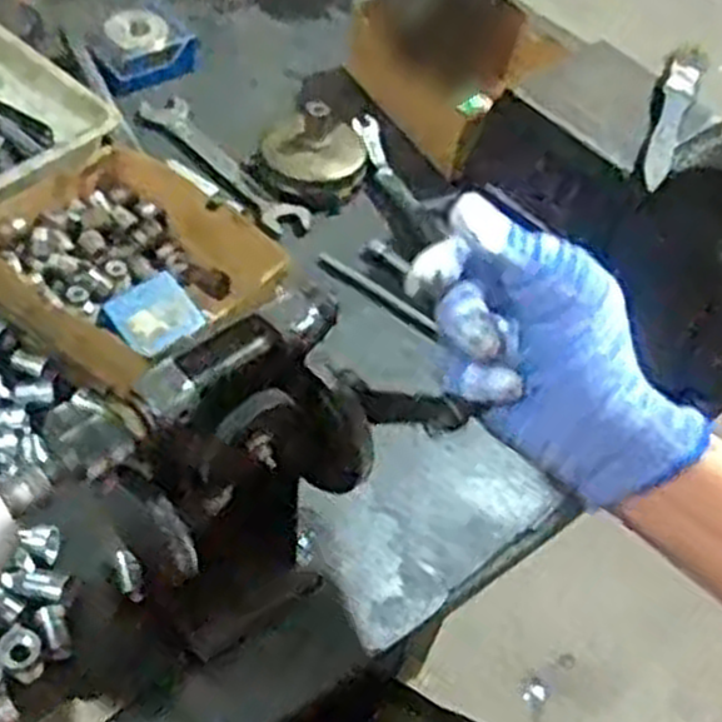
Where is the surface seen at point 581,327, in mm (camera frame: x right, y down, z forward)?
(87, -12, 419)

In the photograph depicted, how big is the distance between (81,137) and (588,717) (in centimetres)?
87.5

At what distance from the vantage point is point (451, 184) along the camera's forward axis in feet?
2.491

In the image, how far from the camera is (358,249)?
0.717 metres

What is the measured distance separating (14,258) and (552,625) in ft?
2.728

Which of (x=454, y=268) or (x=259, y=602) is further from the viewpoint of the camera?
(x=259, y=602)

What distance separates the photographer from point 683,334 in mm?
675

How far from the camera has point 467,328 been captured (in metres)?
0.438

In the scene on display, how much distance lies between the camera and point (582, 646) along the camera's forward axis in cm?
119.6

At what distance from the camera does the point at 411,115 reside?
32.02 inches

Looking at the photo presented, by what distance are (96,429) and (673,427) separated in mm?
234

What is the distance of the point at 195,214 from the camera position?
2.226ft

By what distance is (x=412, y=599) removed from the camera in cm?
53.9

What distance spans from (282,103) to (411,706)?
0.486 meters

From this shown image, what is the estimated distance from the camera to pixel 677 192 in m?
0.618

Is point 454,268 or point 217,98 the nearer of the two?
point 454,268

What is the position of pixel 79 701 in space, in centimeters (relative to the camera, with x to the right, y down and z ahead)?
(-13.5, 16.3, 45.3)

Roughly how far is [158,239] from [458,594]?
29.9 centimetres

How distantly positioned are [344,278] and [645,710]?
2.445 feet

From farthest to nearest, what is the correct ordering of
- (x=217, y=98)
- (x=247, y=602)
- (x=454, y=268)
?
(x=217, y=98) > (x=247, y=602) > (x=454, y=268)

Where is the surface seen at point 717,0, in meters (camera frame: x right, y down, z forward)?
(0.763, -0.770, 2.422)

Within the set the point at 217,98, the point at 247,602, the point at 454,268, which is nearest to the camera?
the point at 454,268
